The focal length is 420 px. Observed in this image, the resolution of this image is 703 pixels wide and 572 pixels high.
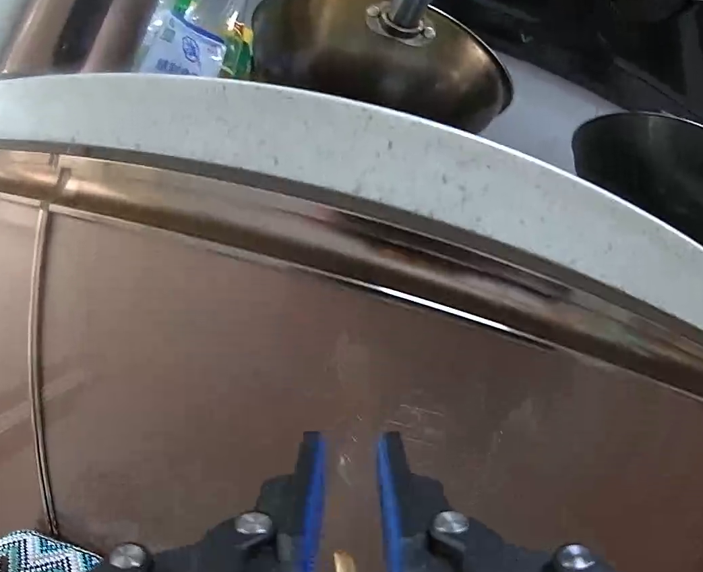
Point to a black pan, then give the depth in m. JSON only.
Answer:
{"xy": [675, 179], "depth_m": 0.345}

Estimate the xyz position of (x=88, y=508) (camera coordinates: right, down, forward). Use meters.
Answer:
(-0.200, 0.160, 0.231)

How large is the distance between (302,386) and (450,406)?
0.246 feet

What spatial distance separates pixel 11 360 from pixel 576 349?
0.361 metres

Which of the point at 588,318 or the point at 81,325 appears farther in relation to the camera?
the point at 81,325

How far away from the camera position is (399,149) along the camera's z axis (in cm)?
17.7

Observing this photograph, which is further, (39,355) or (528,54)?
(528,54)

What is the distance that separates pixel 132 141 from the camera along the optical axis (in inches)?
7.36

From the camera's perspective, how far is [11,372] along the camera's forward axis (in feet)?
0.724

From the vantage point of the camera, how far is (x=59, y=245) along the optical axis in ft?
0.669

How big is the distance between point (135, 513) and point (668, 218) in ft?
1.958

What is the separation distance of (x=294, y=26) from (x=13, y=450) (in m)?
0.469

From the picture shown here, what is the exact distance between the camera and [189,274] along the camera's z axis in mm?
199

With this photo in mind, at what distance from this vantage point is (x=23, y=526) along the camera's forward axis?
9.62 inches

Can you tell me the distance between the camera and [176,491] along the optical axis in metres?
0.219

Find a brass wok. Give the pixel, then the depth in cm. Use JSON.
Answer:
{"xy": [377, 48], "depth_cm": 34.8}

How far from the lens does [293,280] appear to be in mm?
195

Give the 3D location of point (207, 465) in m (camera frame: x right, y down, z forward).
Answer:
(-0.084, 0.103, 0.214)

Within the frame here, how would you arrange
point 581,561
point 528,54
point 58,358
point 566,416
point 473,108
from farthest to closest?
point 528,54
point 473,108
point 58,358
point 566,416
point 581,561

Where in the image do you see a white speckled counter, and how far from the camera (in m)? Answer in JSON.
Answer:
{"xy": [290, 131], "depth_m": 0.180}
